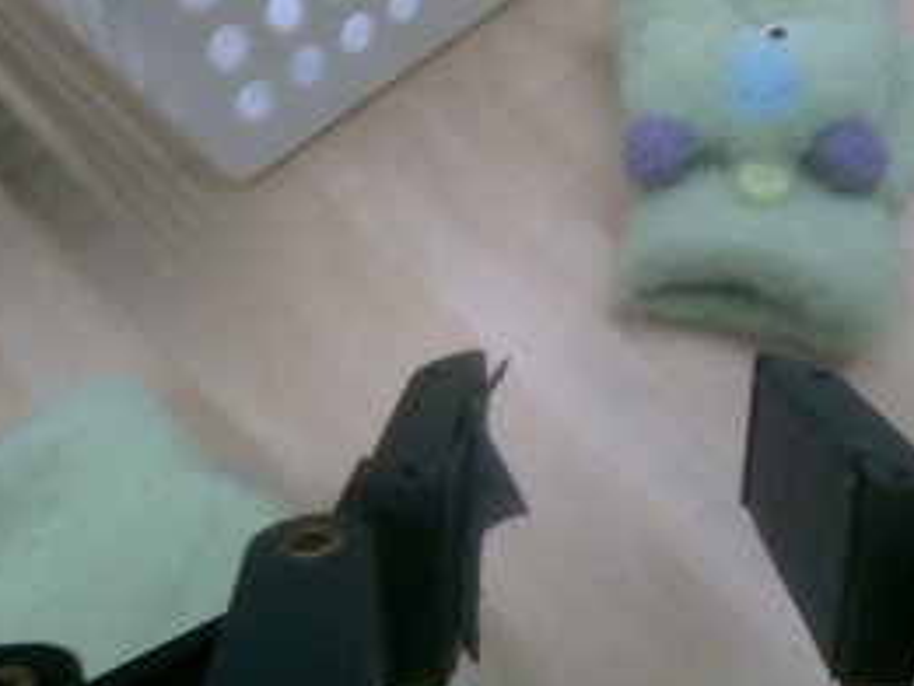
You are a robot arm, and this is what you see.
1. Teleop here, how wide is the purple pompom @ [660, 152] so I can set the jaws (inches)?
0.6 in
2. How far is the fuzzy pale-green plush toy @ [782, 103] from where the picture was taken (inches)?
6.5 in
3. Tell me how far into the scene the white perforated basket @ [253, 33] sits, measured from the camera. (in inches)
6.4 in
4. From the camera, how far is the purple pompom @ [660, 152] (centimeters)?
16.5 cm
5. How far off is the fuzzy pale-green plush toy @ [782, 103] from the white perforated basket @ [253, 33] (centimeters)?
11.5 cm
